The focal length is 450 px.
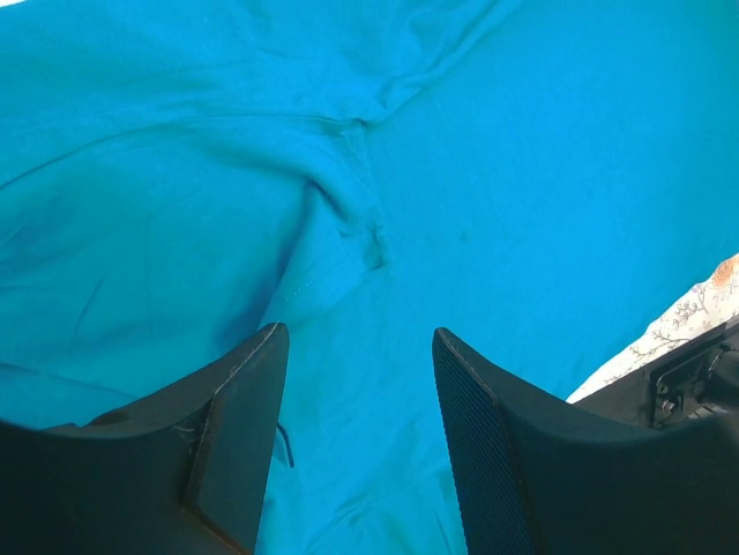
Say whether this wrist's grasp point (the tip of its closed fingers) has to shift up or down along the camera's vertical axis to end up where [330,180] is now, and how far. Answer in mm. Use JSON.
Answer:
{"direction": "up", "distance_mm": 68}

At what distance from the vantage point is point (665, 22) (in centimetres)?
31.7

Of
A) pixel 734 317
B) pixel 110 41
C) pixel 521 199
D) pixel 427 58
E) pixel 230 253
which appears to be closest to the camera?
pixel 110 41

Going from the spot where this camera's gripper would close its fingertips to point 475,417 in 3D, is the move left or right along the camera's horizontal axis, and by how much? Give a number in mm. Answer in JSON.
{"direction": "right", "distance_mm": 25}

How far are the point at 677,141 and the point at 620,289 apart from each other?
0.409 ft

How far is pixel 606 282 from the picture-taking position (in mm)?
353

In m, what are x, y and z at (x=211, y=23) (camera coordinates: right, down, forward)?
(-0.062, -0.107, 0.186)

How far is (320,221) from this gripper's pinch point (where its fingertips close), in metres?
0.095

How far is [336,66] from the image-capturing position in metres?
0.215

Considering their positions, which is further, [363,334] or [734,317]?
[734,317]

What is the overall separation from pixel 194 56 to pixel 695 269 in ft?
1.460

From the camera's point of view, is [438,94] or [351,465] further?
[351,465]

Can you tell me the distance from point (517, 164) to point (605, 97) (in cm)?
9.0

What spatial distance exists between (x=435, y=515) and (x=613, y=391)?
0.205 meters

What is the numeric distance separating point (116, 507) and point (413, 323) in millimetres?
228

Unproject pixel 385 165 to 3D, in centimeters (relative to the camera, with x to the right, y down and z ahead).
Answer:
(1.3, -6.1, 24.0)

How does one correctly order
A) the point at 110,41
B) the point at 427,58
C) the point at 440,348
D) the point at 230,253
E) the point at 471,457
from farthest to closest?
1. the point at 427,58
2. the point at 230,253
3. the point at 110,41
4. the point at 440,348
5. the point at 471,457

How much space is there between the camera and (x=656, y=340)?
412mm

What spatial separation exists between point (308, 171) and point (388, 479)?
0.199m

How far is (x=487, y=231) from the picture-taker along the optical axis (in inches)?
11.20

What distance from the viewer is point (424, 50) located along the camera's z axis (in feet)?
0.770

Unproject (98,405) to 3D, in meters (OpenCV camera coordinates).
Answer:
(-0.117, 0.055, 0.201)

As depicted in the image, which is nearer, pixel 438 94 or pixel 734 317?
pixel 438 94

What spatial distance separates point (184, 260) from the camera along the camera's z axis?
0.203 meters

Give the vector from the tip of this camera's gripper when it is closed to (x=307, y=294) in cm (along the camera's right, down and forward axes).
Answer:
(-2.6, -1.2, 8.6)

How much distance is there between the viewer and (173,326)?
0.208 metres

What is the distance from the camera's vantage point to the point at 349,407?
0.265 meters
